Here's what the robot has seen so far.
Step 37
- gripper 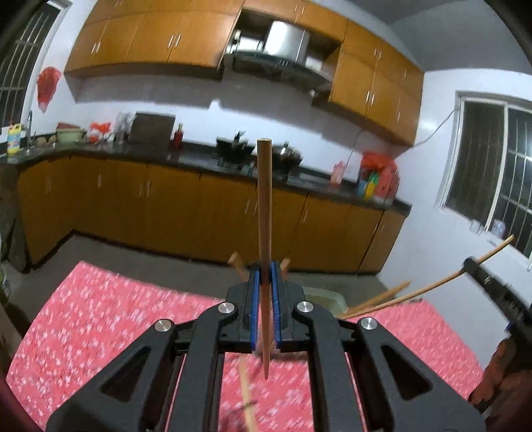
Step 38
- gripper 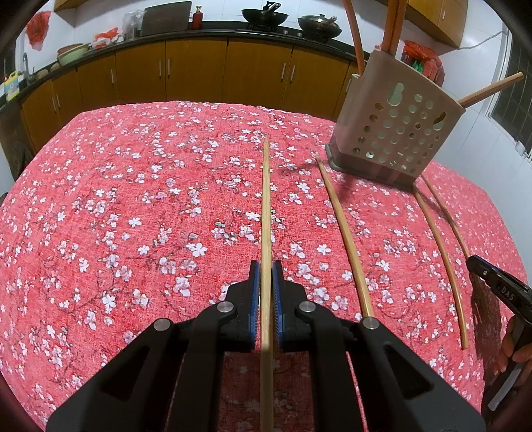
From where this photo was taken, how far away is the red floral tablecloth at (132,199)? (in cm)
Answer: Roughly 15 cm
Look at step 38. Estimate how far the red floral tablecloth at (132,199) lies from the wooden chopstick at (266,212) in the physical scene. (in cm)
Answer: Roughly 11 cm
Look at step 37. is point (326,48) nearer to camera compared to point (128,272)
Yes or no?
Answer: No
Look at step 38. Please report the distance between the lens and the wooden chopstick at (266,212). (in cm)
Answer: Roughly 16 cm
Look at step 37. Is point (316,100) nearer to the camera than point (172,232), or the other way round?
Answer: Point (172,232)
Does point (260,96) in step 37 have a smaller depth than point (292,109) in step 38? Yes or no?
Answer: No
